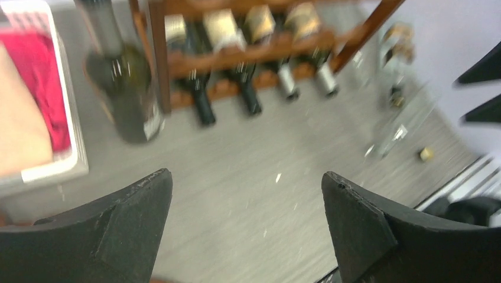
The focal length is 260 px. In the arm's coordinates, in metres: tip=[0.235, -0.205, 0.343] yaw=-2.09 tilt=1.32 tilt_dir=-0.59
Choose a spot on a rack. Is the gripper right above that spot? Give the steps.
Rack: at (174, 64)
Where the gripper would land: (202, 231)
Offset right in the image ~ -0.069 m
Offset up in the image ~ 0.213 m
Image right, in the arm's axes = (cos(yaw), sin(yaw)) = (cos(-2.09), sin(-2.09)) = (-0.496, -0.868)
Image up, in the arm's axes = (-sin(yaw), cos(yaw)) = (0.868, -0.496)
Move = offset right * image right + offset up * image up = -0.069 * (-0.496, -0.868) + 0.213 * (0.868, -0.496) = (0.219, -0.046) m
Target = tip + move = (0.235, -0.205) + (0.219, -0.046) = (0.454, -0.251) m
Length of the move = sqrt(0.219**2 + (-0.046)**2) = 0.224 m
Lined up (within 0.02 m)? 0.224 >= 0.02, so no
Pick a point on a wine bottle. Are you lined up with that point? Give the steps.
Wine bottle: at (117, 66)
Where the gripper would land: (202, 231)
Offset right in the image ~ -0.121 m
Offset up in the image ~ 0.146 m
Image right, in the arm's axes = (cos(yaw), sin(yaw)) = (cos(-2.09), sin(-2.09)) = (-0.496, -0.868)
Image up, in the arm's axes = (-sin(yaw), cos(yaw)) = (0.868, -0.496)
Move = offset right * image right + offset up * image up = -0.121 * (-0.496, -0.868) + 0.146 * (0.868, -0.496) = (0.187, 0.033) m
Target = tip + move = (0.235, -0.205) + (0.187, 0.033) = (0.422, -0.172) m
Length of the move = sqrt(0.187**2 + 0.033**2) = 0.190 m
Lined up (within 0.02 m)? 0.190 >= 0.02, so no
